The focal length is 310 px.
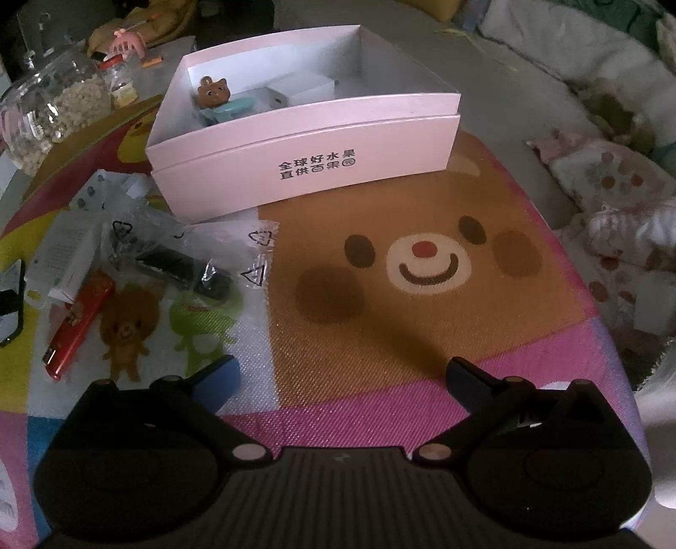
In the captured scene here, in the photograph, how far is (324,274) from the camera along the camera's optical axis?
0.578 feet

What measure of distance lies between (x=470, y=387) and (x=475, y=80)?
2.037 feet

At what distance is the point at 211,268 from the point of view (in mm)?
179

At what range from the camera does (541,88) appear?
0.501 metres

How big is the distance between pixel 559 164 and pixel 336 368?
0.411 metres

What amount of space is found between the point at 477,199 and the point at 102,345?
10.63 inches

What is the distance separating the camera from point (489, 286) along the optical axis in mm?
169

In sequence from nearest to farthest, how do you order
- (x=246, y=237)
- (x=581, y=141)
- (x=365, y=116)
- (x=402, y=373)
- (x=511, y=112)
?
(x=402, y=373), (x=365, y=116), (x=246, y=237), (x=581, y=141), (x=511, y=112)

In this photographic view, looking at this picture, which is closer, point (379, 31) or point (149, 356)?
point (149, 356)

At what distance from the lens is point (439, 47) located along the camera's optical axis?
600 millimetres

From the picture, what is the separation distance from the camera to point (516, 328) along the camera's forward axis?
15.5 centimetres

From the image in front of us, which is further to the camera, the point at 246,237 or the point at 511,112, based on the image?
the point at 511,112

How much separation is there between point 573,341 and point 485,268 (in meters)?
0.073

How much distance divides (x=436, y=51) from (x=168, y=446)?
0.830 m

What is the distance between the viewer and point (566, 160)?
1.097ft

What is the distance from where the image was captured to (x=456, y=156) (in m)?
0.232

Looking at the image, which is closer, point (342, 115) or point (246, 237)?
point (342, 115)

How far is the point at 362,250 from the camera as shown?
0.184m

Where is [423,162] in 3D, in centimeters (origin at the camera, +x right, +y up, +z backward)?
(5.8, 8.7, -20.8)

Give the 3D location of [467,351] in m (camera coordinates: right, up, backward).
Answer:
(0.064, -0.034, -0.150)

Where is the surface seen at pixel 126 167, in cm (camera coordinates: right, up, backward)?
(-20.7, 11.3, -23.7)

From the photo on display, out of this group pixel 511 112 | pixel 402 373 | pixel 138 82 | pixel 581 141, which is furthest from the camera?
pixel 138 82

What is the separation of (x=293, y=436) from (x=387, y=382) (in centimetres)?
5.1
